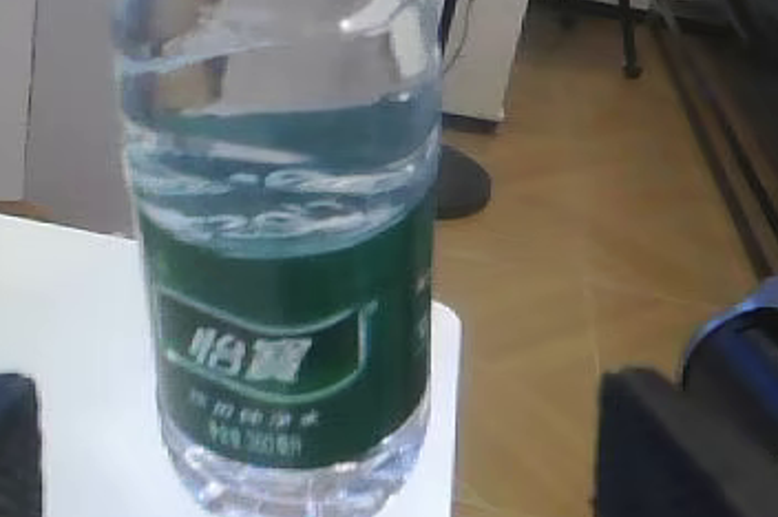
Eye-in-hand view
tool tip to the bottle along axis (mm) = 100
